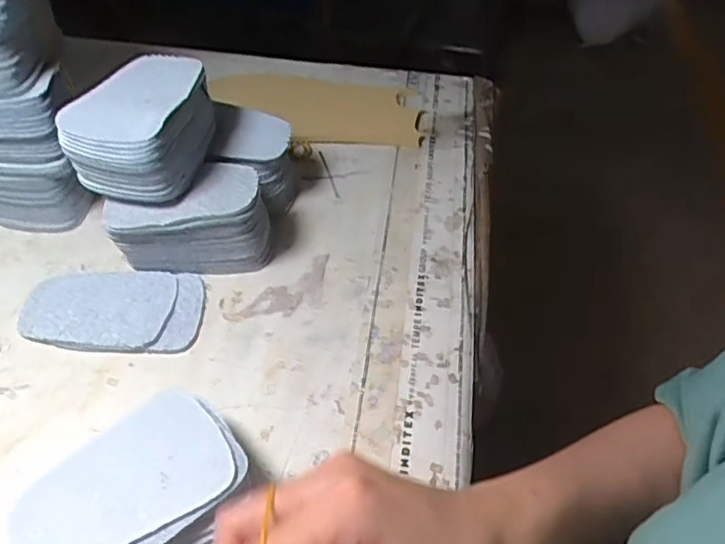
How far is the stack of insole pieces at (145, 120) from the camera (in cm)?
39.5
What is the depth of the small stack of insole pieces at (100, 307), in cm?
40.3
